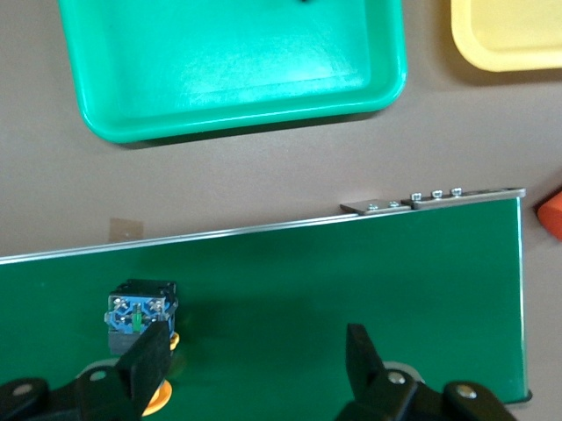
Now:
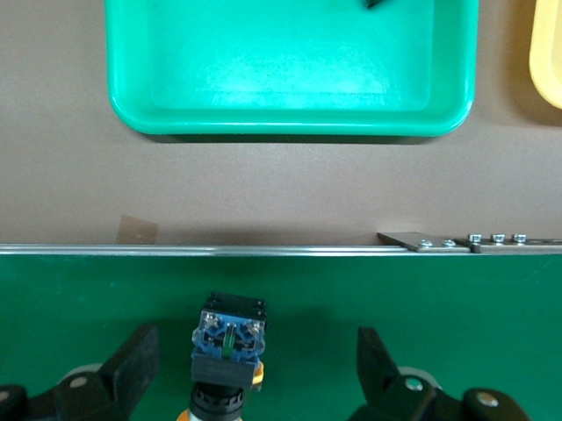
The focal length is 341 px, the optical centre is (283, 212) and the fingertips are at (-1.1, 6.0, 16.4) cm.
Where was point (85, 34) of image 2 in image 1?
[52, 60]
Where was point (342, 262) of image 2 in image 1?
[297, 233]
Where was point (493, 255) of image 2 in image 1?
[431, 210]
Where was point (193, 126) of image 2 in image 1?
[159, 131]
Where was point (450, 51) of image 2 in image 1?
[381, 30]
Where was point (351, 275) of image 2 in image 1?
[307, 243]
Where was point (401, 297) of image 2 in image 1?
[355, 257]
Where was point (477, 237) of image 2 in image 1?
[417, 195]
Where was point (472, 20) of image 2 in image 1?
[395, 0]
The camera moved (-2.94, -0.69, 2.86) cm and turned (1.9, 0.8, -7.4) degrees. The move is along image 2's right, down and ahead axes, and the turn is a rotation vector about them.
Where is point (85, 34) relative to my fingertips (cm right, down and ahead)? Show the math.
In image 1: (52, 60)
Lens distortion: small
Without the rotation = (52, 60) rotated by (-1.9, -0.8, 7.4) degrees = (69, 44)
Disparity in x = 69 - 85 = -16 px
Pixels from centre = 69 - 283 = -214 px
Depth = (focal length * move right - pixels from centre * move ahead) / disparity = (341 * (-2.94) - (-214) * 2.86) / (-16) = (-1002.54 - (-612.04)) / (-16) = -390.5 / (-16) = 24.4 cm
Right of the camera: about -14.3 cm
Down from the camera: about -12.9 cm
From the fingertips = (right, down, depth) - fingertips = (-14.3, -12.9, 24.4) - (-1.1, 6.0, 16.4) = (-13.2, -18.9, 8.0) cm
Between the fingers? no
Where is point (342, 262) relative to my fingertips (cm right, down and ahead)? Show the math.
In image 1: (297, 233)
Lens distortion: small
Without the rotation = (297, 233) rotated by (-1.9, -0.8, 7.4) degrees = (289, 246)
Disparity in x = 289 - 342 = -53 px
Pixels from centre = 289 - 283 = 6 px
Depth = (focal length * move right - pixels from centre * move ahead) / disparity = (341 * (-2.94) - 6 * 2.86) / (-53) = (-1002.54 - 17.16) / (-53) = -1019.7 / (-53) = 19.2 cm
Right of the camera = (x - centre x) * depth / focal length = (342 - 283) * 19.2 / 341 = 3.3 cm
Down from the camera = (y - centre y) * depth / focal length = (262 - 212) * 19.2 / 341 = 2.8 cm
From the fingertips = (right, down, depth) - fingertips = (3.3, 2.8, 19.2) - (-1.1, 6.0, 16.4) = (4.4, -3.2, 2.8) cm
Between the fingers? no
